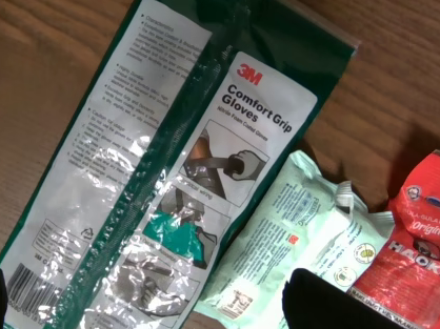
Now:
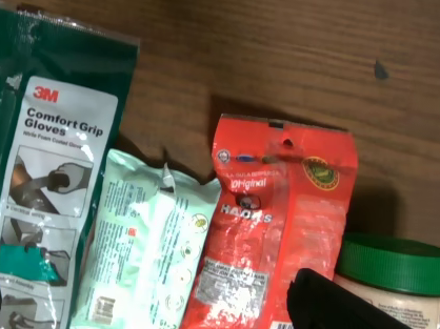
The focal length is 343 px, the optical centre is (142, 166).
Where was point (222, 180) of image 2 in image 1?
[399, 215]
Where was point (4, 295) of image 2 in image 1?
[143, 259]
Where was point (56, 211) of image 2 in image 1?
[223, 195]
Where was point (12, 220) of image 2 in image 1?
[177, 190]
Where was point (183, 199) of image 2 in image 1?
[358, 224]
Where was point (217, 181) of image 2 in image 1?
[390, 214]
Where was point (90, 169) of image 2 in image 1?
[264, 163]
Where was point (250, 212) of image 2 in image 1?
[427, 261]
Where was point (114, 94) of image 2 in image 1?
[315, 93]
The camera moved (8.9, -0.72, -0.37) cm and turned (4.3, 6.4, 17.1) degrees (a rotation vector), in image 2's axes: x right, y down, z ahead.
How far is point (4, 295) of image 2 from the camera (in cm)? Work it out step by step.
Same point in image 1: (143, 259)
Lens distortion: small
Without the rotation = (143, 259) rotated by (-4.3, -6.4, -17.1) degrees = (137, 288)
Shift in x = 137 - 4 = 133 px
Pixels from centre = 137 - 142 = -5 px
Depth = (focal length · move right - pixels from centre · move ahead) / shift = (343 · 8.9 - (-5) · (-0.37)) / 133 = (3052.7 - 1.85) / 133 = 3050.85 / 133 = 22.9 cm
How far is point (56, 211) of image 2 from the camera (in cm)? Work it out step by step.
Same point in image 1: (223, 195)
Lens distortion: small
Without the rotation = (223, 195) rotated by (-4.3, -6.4, -17.1) degrees = (193, 201)
Shift in x = 193 - 56 = 137 px
Pixels from centre = 193 - 142 = 51 px
Depth = (focal length · move right - pixels from centre · move ahead) / shift = (343 · 8.9 - 51 · (-0.37)) / 137 = (3052.7 - (-18.87)) / 137 = 3071.57 / 137 = 22.4 cm
